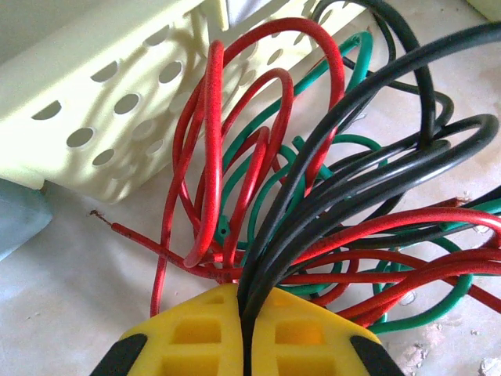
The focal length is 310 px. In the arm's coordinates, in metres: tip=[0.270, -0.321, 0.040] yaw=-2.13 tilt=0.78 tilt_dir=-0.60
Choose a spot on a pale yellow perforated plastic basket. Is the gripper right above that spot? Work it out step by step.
Pale yellow perforated plastic basket: pixel (95, 95)
Going straight down, the gripper lands at: (244, 301)
Gap right in the picture: about -0.038 m
Gap up in the picture: about 0.045 m
Picture right, in the arm's axes = (cos(yaw), sin(yaw)) = (cos(-2.13), sin(-2.13)) = (-0.531, -0.848)
Picture up, in the arm's axes = (-sin(yaw), cos(yaw)) = (0.848, -0.531)
Move = gap right * picture right + gap up * picture up = -0.038 * (-0.531, -0.848) + 0.045 * (0.848, -0.531) = (0.058, 0.008) m
Goal = tip + move = (0.270, -0.321) + (0.058, 0.008) = (0.328, -0.313) m
Distance to move = sqrt(0.058^2 + 0.008^2) = 0.059 m
Lined up (within 0.02 m)? 0.059 >= 0.02, so no
